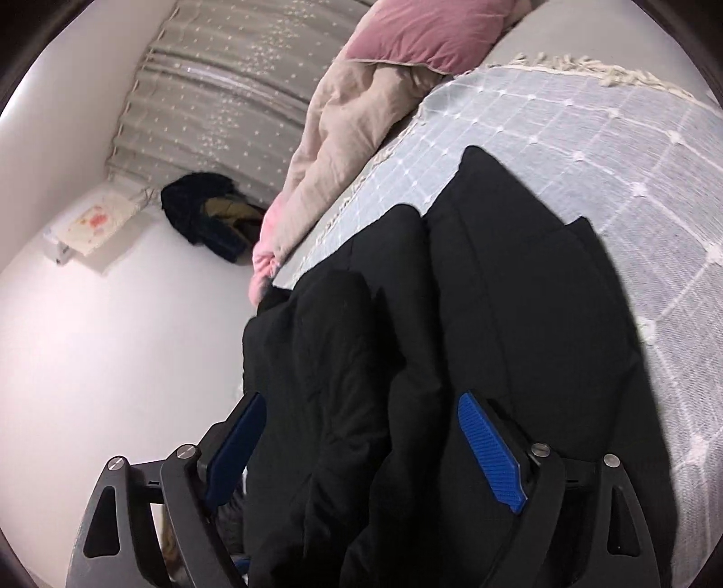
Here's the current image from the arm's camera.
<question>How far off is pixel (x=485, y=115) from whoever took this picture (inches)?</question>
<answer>11 in</answer>
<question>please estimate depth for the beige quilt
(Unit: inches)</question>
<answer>26 in</answer>
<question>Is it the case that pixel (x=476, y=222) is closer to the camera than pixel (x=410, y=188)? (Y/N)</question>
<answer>Y</answer>
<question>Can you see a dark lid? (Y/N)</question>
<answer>N</answer>
